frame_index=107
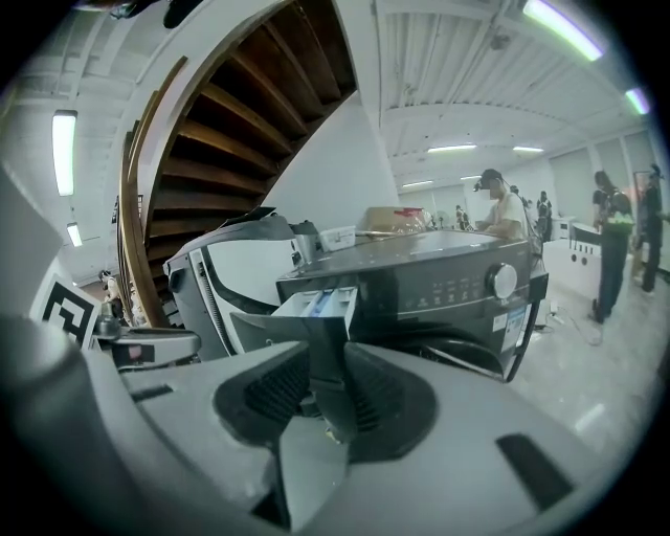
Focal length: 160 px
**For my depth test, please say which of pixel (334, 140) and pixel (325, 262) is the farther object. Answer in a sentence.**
Measured from the camera, the farther of pixel (334, 140) and pixel (325, 262) is pixel (334, 140).

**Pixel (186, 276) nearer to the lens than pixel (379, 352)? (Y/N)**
N

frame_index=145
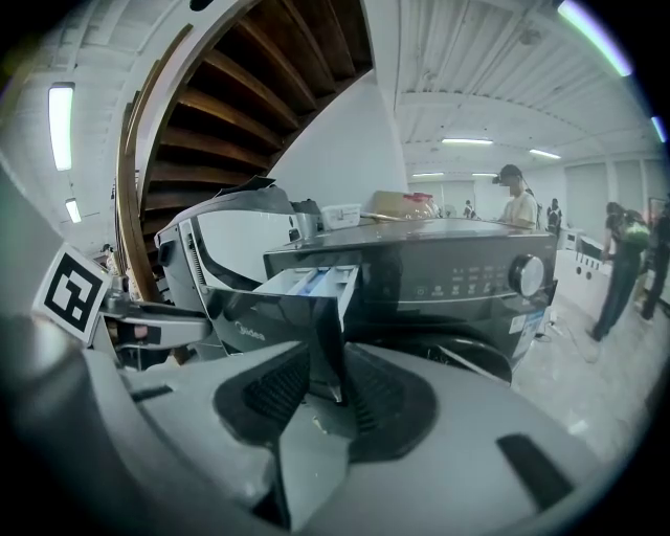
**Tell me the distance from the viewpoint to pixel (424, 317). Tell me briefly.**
The depth of pixel (424, 317) is 22.1 cm.

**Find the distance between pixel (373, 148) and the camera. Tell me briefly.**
Along the camera's viewing axis, pixel (373, 148) is 136.8 cm out.

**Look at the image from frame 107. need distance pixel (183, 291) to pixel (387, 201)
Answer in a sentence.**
Measured in 3D, the distance from pixel (183, 291) to pixel (387, 201) is 189.1 cm.

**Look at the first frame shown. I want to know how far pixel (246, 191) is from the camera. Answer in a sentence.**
The distance between the camera and pixel (246, 191) comes out to 149.4 cm.

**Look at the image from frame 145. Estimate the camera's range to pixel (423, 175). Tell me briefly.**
The distance from the camera to pixel (423, 175) is 404.0 cm.

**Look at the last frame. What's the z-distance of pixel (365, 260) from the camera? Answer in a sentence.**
The distance between the camera and pixel (365, 260) comes out to 23.4 cm.

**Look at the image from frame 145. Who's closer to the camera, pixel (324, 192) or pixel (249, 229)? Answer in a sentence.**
Of pixel (324, 192) and pixel (249, 229), the one in front from the camera's view is pixel (249, 229).

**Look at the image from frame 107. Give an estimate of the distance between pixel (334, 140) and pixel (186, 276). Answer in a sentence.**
In the real scene, pixel (334, 140) and pixel (186, 276) are separated by 185.8 cm, point to point.

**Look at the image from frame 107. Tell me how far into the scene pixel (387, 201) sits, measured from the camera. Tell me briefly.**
Along the camera's viewing axis, pixel (387, 201) is 161.6 cm out.

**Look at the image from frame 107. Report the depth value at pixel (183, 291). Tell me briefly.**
Pixel (183, 291) appears at a camera distance of 58.0 cm.

